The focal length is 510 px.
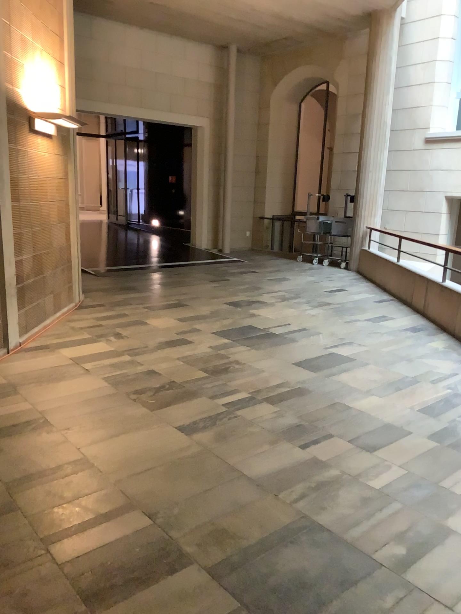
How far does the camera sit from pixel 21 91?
4480 mm

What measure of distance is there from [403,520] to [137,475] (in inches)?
53.5

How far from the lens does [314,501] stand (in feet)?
8.32

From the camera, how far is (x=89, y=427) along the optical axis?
3240 millimetres

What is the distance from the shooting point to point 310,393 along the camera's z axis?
3908 millimetres

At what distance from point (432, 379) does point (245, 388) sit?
1.60 metres

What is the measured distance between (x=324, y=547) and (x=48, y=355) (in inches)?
124

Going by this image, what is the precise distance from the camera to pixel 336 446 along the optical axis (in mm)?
3094

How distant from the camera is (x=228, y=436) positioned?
318 cm

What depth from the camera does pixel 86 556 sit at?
2.11 meters

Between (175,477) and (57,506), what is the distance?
60cm

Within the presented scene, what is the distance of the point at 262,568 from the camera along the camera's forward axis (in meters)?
2.07

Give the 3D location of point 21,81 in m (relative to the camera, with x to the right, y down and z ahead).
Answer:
(-1.84, -1.97, 4.47)

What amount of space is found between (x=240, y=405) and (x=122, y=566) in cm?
170

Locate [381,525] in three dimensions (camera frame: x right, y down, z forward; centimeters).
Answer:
(70, 102, 237)

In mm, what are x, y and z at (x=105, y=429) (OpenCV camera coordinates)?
(-794, 784, 3215)

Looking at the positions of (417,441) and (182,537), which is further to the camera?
(417,441)

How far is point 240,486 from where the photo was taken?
2.65m

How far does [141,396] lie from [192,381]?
474mm
